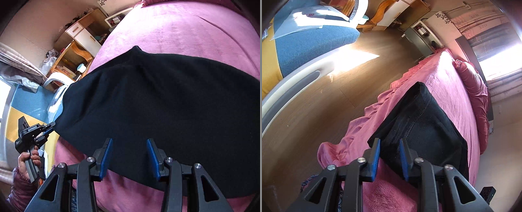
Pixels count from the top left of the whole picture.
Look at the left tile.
For this image, determine the depth of the point at (155, 173).
a: 5.0 cm b: 14.7 cm c: 10.3 cm d: 7.2 cm
=> d
Which object lies further away from the lens, the point at (97, 87) or the point at (150, 134)?
a: the point at (97, 87) b: the point at (150, 134)
=> a
how far away is the point at (67, 64) from the point at (97, 87)
a: 146.5 cm b: 85.3 cm c: 431.8 cm d: 251.5 cm
=> a
How distant is the point at (150, 134) from the point at (155, 173)?
a: 4.6 cm b: 7.5 cm c: 12.2 cm d: 2.8 cm
=> b
please estimate depth for the point at (116, 86)
a: 10.3 cm b: 20.5 cm c: 5.2 cm
=> b
Depth to the point at (67, 64), please.
a: 117.0 cm b: 67.1 cm
=> a
In this photo, does the point at (56, 161) lie less than 54 cm from the point the shot was taken from?
a: No b: Yes
=> b
